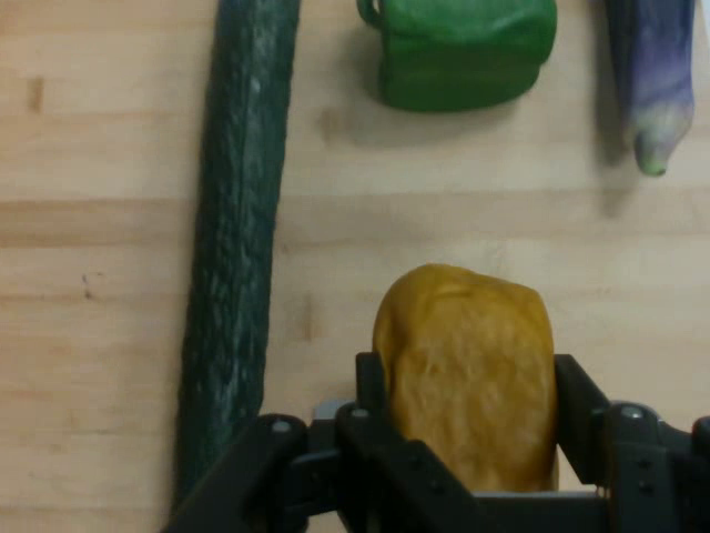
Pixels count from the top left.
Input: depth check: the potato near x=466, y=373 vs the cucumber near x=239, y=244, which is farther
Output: cucumber
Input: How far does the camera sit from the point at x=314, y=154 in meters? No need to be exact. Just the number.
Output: 0.33
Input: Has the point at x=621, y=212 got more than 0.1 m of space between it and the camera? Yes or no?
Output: Yes
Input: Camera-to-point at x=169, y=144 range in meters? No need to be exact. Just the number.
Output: 0.34
